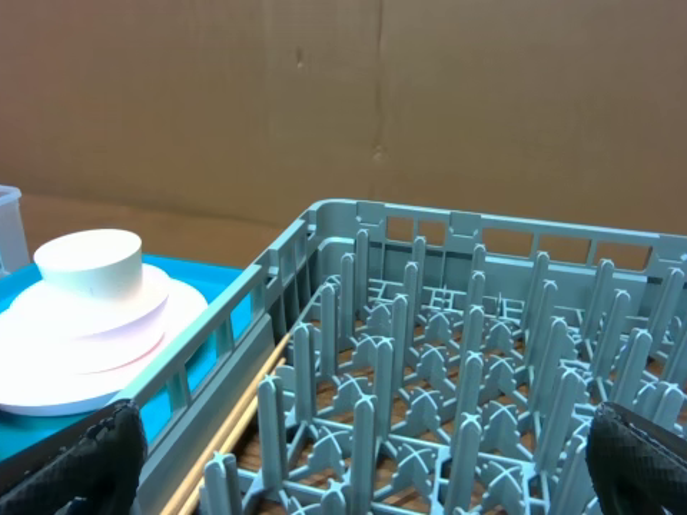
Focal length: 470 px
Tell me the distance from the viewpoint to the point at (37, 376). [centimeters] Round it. 36 centimeters
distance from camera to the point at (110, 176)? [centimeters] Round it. 76 centimeters
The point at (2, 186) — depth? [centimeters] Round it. 51 centimeters
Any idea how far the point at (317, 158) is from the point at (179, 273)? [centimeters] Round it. 23 centimeters
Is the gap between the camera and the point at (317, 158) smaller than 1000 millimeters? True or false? true
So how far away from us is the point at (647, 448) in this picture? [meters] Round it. 0.07 meters
